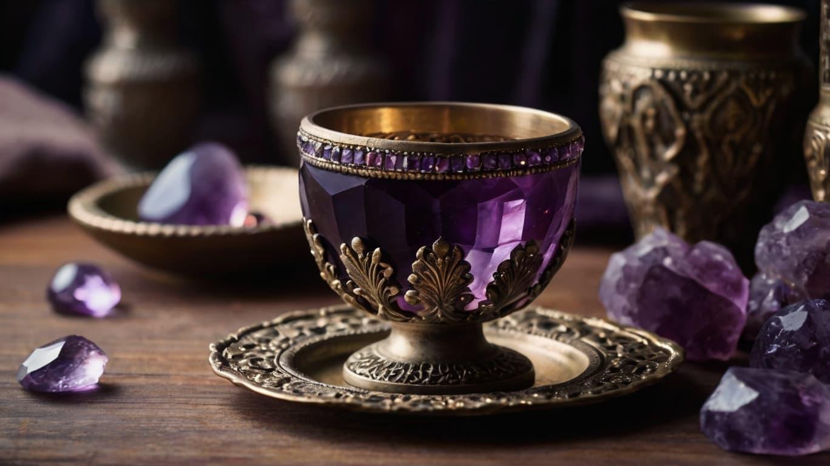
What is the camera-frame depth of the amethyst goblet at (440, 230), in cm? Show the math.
Opposite edges: (440, 101), (440, 395)
True size parallel to the image plane ≈ 8.3 cm
Size in the image = 395 - 101 = 294 px
Focal length ≈ 2490 px
Depth = focal length × true size / size in the image = 2490 × 8.3 / 294 = 70.3 cm
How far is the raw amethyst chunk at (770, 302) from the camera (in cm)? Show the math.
Opposite edges: (741, 339), (799, 291)
True size parallel to the image plane ≈ 2.3 cm
Size in the image = √((799 - 741)² + (339 - 291)²) = 75 px
Depth = focal length × true size / size in the image = 2490 × 2.3 / 75 = 76.4 cm
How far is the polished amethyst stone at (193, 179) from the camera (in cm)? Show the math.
Opposite edges: (138, 202), (248, 202)
True size parallel to the image plane ≈ 3.9 cm
Size in the image = 248 - 138 = 110 px
Depth = focal length × true size / size in the image = 2490 × 3.9 / 110 = 88.3 cm
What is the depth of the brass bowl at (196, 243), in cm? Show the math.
Opposite edges: (69, 216), (300, 203)
True size parallel to the image plane ≈ 7.9 cm
Size in the image = √((300 - 69)² + (216 - 203)²) = 231 px
Depth = focal length × true size / size in the image = 2490 × 7.9 / 231 = 85.2 cm
